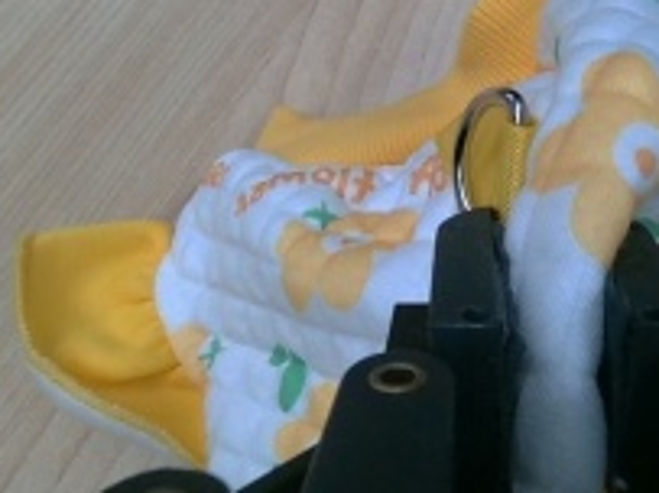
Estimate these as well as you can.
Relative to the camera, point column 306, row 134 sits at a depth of 0.20 m.
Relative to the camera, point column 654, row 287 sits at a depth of 0.08 m.
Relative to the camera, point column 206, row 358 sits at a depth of 0.18 m.
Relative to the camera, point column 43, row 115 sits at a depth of 0.23 m.
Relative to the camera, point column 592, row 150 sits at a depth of 0.09 m.
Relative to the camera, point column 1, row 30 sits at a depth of 0.24 m.
